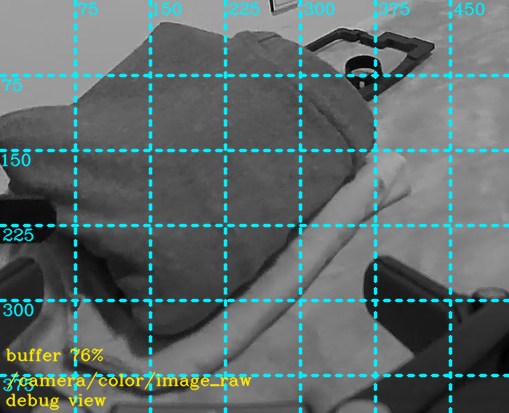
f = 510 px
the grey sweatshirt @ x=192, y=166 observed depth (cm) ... 21.4
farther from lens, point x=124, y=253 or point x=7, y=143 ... point x=7, y=143
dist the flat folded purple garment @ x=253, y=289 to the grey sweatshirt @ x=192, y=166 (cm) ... 5.9
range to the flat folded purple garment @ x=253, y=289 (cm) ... 21.7
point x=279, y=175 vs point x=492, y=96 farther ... point x=492, y=96
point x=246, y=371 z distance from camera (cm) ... 20.6
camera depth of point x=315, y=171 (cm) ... 23.1
